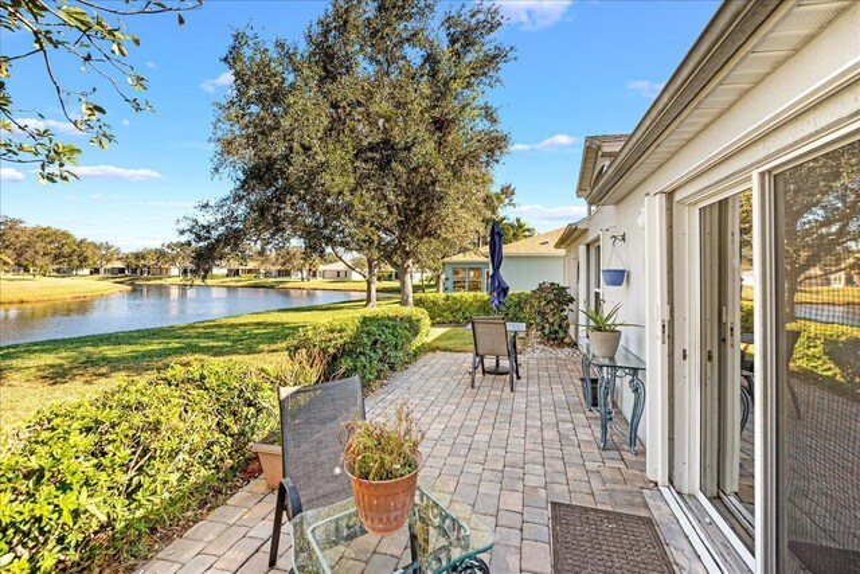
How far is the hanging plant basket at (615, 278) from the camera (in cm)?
510.2
